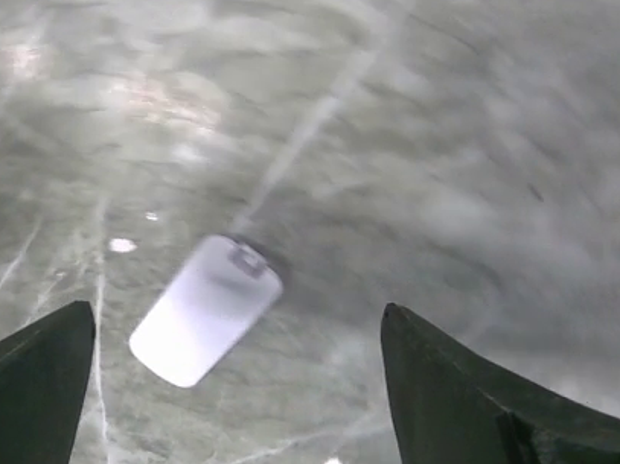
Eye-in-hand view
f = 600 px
Give me the range from the camera to the point at (x=431, y=276). Tell me briefly. 17.7 centimetres or so.
I'm trying to figure out how much farther back the point at (x=568, y=365) is than the point at (x=332, y=8). Any idea? Tell me briefly. 3.2 centimetres.
Say which is more distant from the camera: the point at (x=614, y=393) or the point at (x=579, y=155). Tell me briefly. Probably the point at (x=614, y=393).
does the camera sit more than 40 centimetres from the point at (x=495, y=332)
True or false? false
What's the camera depth reading for the point at (x=104, y=120)? Answer in a sentence. The point at (x=104, y=120) sits about 17.0 centimetres away.
Tell me the distance between the point at (x=495, y=332) and the point at (x=568, y=365). Tell me briefly. Straight line: 2.4 centimetres.
